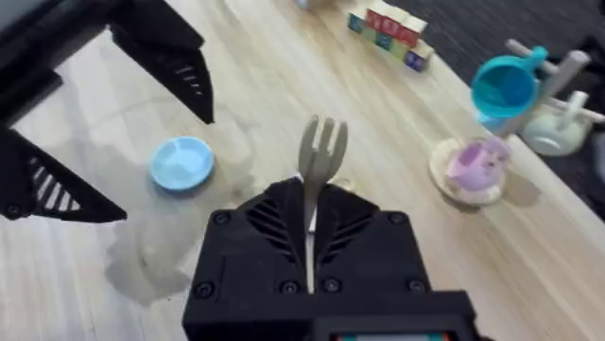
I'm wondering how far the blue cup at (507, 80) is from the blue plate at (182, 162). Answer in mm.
The direct distance between the blue plate at (182, 162) and the blue cup at (507, 80) works out to 384 mm.

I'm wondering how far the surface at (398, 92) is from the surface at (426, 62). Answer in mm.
The direct distance between the surface at (426, 62) and the surface at (398, 92) works out to 72 mm.

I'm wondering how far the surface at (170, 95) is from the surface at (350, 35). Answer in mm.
The direct distance between the surface at (350, 35) and the surface at (170, 95) works out to 314 mm.

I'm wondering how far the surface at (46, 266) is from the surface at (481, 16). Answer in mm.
The direct distance between the surface at (481, 16) and the surface at (46, 266) works out to 2312 mm.

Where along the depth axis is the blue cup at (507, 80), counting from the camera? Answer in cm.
The distance from the camera to the blue cup at (507, 80) is 34.2 cm.

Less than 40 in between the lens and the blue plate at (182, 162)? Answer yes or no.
Yes.

